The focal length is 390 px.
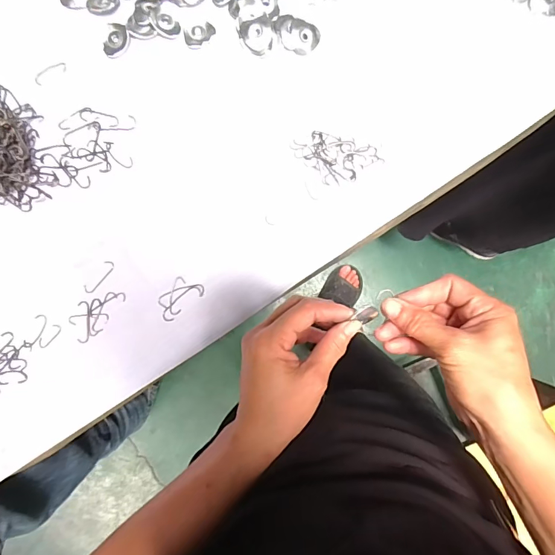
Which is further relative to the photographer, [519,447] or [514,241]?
[514,241]

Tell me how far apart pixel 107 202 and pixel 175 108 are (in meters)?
0.130

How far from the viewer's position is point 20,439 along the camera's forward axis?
40.9cm

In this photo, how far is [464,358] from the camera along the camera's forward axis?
0.246 metres

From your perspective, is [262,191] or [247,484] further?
[262,191]

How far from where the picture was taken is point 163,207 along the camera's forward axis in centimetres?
43.4

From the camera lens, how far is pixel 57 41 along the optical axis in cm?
44.7

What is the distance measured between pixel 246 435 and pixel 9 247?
34.4 centimetres

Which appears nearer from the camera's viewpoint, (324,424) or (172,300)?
(324,424)

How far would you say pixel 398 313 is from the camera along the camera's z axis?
0.281 metres

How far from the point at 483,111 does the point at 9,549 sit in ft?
4.755

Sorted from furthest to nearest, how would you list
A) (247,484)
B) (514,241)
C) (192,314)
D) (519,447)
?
(514,241)
(192,314)
(247,484)
(519,447)

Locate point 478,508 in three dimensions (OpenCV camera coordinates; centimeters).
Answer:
(15.5, 17.9, 30.5)

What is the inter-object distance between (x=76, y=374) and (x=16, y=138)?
0.260 m

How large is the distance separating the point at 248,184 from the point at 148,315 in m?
0.178

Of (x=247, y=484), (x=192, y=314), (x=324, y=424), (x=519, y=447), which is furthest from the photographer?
(x=192, y=314)

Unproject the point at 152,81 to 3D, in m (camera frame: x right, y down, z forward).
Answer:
(-0.140, -0.220, 0.444)

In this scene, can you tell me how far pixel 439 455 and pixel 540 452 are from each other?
123 millimetres

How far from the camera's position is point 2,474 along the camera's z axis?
0.404m

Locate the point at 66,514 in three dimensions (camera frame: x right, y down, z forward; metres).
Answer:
(-0.610, 0.686, 1.142)

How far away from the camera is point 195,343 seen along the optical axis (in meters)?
0.414

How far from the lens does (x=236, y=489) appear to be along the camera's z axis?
0.852 feet

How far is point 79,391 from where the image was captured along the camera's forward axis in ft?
1.353
